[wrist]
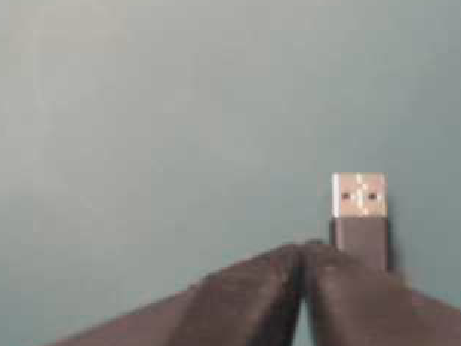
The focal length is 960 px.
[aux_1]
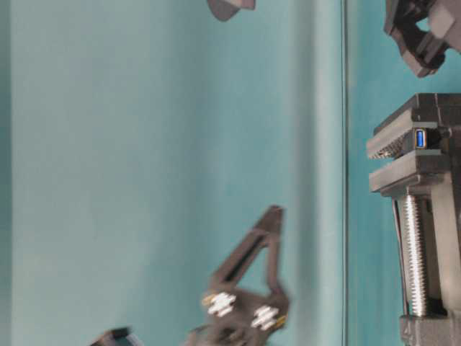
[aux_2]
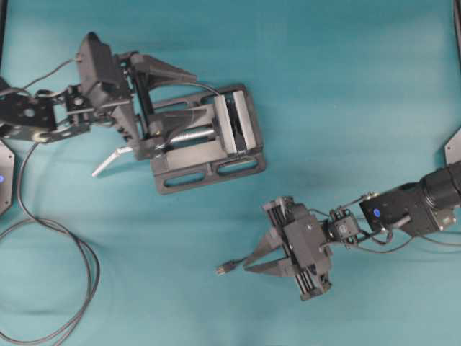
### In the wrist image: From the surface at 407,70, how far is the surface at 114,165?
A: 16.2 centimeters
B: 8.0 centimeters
B: 8.0 centimeters

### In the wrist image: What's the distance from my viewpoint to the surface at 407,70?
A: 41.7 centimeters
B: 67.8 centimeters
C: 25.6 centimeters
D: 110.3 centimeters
C: 25.6 centimeters

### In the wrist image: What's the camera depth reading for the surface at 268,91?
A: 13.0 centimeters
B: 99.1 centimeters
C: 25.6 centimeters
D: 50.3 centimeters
C: 25.6 centimeters

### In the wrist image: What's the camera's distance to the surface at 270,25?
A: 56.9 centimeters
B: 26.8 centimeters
B: 26.8 centimeters

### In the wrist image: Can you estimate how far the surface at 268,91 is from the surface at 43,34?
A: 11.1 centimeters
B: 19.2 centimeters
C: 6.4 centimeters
C: 6.4 centimeters

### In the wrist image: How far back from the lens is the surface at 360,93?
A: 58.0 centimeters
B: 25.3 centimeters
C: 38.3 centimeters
B: 25.3 centimeters

